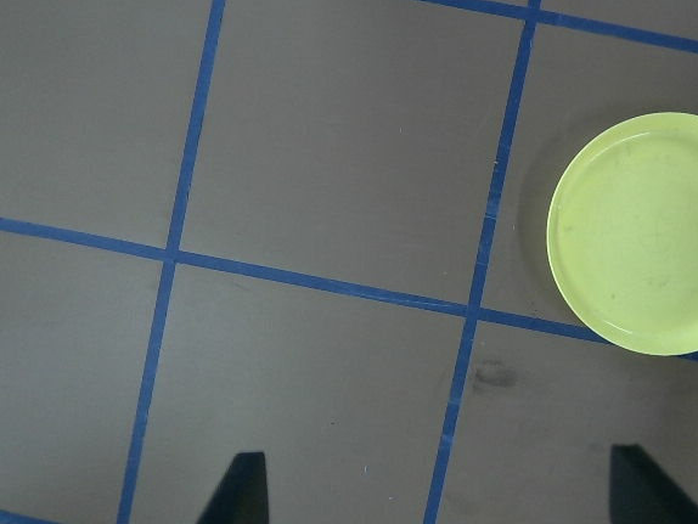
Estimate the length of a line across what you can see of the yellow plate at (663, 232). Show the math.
Actual span ≈ 18.6 cm
Edges: (662, 113), (662, 354)
Apparent span = 354 − 113 = 241 px
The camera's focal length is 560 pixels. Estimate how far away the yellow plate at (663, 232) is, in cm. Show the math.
Depth = focal length × actual span ÷ apparent span = 560 × 18.6 ÷ 241 = 43.2 cm
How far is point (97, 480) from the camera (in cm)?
45.4
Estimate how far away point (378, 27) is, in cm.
43.9
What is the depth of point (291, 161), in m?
0.44
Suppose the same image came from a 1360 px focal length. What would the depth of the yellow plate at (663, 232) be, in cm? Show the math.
Depth = focal length × actual span ÷ apparent span = 1360 × 18.6 ÷ 241 = 105.0 cm
